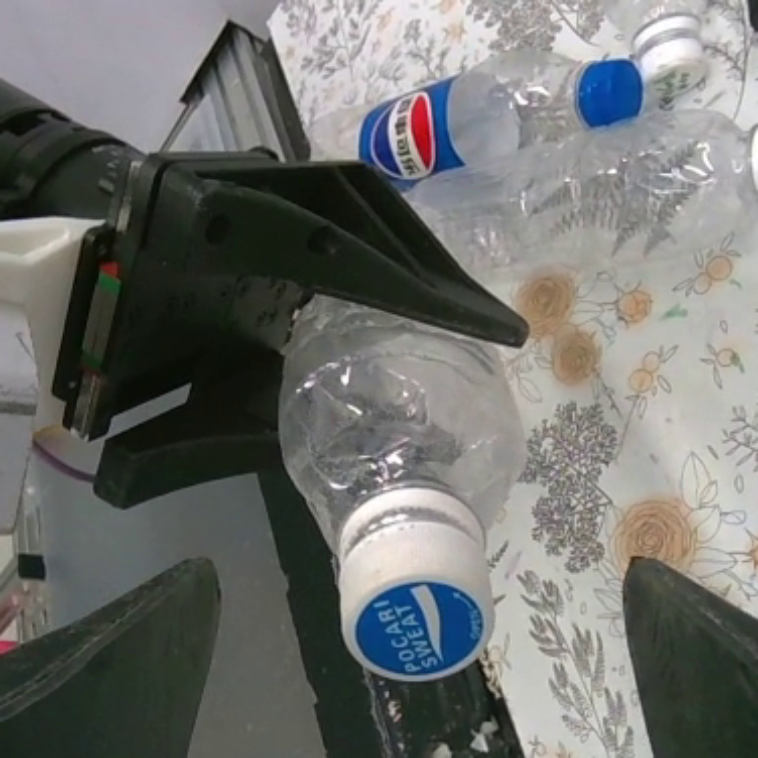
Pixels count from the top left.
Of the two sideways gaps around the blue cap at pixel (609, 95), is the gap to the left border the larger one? yes
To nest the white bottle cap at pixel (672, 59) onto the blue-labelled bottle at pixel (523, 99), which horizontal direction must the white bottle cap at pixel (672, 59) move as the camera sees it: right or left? left
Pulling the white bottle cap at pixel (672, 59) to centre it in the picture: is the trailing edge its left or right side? right
